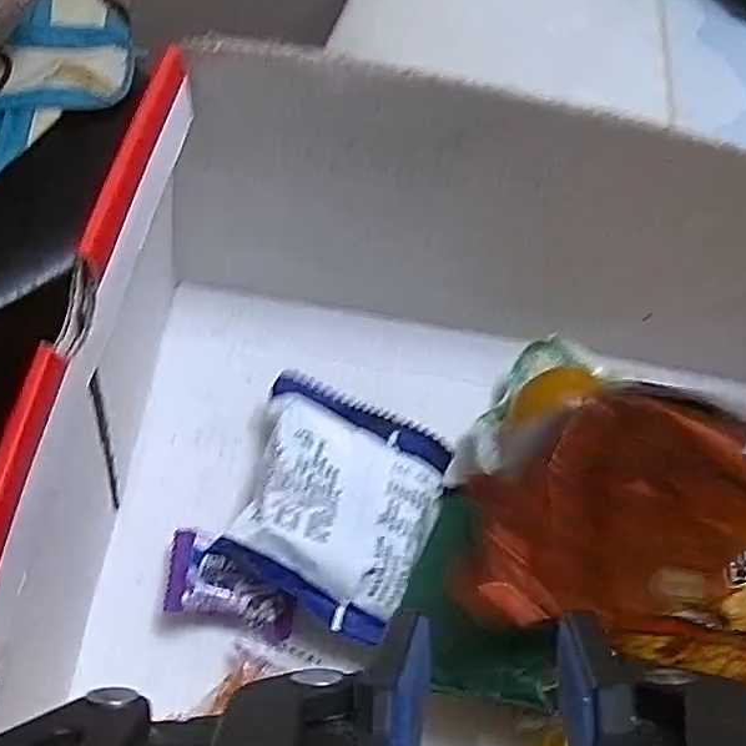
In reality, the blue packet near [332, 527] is 5 centimetres wide.
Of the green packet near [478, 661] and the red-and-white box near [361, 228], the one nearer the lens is the green packet.
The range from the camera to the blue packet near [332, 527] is 27 centimetres.
